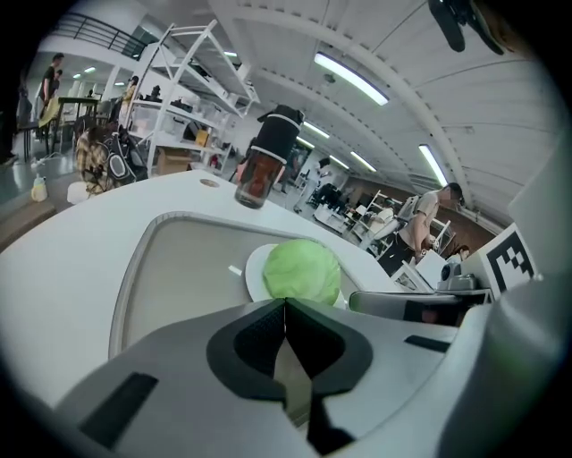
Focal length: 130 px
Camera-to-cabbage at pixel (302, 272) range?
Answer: Roughly 125 mm
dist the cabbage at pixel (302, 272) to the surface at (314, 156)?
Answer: Roughly 6022 mm
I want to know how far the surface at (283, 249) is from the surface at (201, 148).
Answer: Roughly 2252 mm
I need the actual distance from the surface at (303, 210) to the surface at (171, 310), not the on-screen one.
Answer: Roughly 4030 mm
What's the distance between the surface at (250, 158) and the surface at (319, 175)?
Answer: Roughly 3382 mm
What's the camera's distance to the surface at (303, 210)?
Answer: Roughly 4001 mm
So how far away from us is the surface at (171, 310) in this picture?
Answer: Roughly 83 mm
